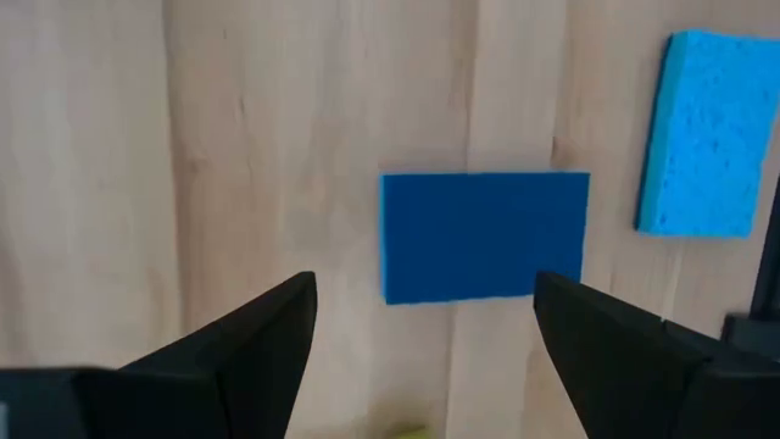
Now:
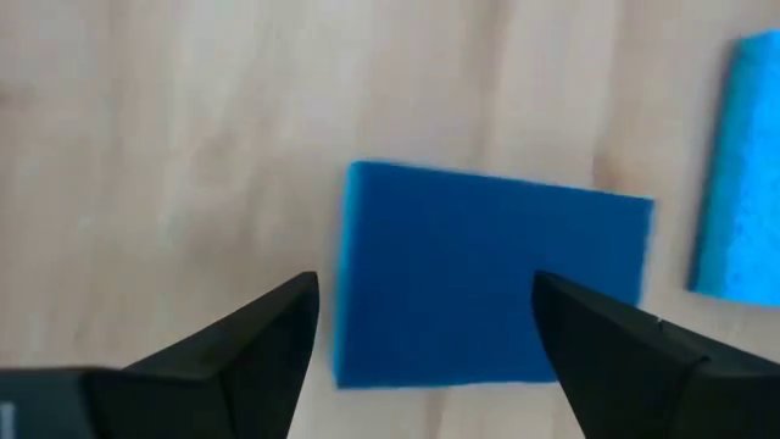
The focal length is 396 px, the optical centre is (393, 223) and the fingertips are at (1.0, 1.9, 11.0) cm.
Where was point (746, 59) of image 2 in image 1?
[671, 52]
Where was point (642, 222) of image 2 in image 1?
[583, 189]
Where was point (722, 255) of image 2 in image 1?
[652, 205]
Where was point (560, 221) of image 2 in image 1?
[521, 195]
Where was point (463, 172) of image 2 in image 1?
[453, 172]
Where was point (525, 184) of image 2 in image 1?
[494, 174]
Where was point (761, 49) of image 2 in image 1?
[682, 44]
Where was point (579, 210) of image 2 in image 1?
[535, 186]
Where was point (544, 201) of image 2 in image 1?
[509, 184]
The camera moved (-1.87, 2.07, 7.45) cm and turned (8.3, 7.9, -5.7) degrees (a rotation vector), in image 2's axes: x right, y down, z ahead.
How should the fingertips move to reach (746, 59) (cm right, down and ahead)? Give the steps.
Match in image 1: (671, 52)
Lens distortion: small
Corrected for the turn = (671, 52) rotated by (-8.3, -7.9, 5.7) degrees = (597, 149)
Parallax in x = 597 - 746 = -149 px
Pixels from centre = 597 - 393 = 204 px
Depth = (focal length · move right - pixels from centre · move ahead) / parallax = (396 · (-1.87) - 204 · 7.45) / (-149) = (-740.52 - 1519.8) / (-149) = -2260.32 / (-149) = 15.2 cm
Right of the camera ≈ 13.7 cm
Down from the camera ≈ -6.4 cm
Offset = (right, down, depth) - fingertips = (13.7, -6.4, 15.2) - (1.0, 1.9, 11.0) = (12.7, -8.3, 4.2) cm
Between the fingers? no
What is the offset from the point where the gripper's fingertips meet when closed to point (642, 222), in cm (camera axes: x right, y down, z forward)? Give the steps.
Match in image 1: (583, 189)
Lens distortion: small
Corrected for the turn = (583, 189) rotated by (-8.3, -7.9, 5.7) degrees = (519, 262)
Parallax in x = 519 - 642 = -123 px
Pixels from centre = 519 - 393 = 126 px
Depth = (focal length · move right - pixels from centre · move ahead) / parallax = (396 · (-1.87) - 126 · 7.45) / (-123) = (-740.52 - 938.7) / (-123) = -1679.22 / (-123) = 13.7 cm
Right of the camera = (x - centre x) · depth / focal length = (642 - 393) · 13.7 / 396 = 8.6 cm
Down from the camera = (y - centre y) · depth / focal length = (222 - 223) · 13.7 / 396 = 0.0 cm
Offset = (right, down, depth) - fingertips = (8.6, 0.0, 13.7) - (1.0, 1.9, 11.0) = (7.6, -1.9, 2.7) cm
Between the fingers? no
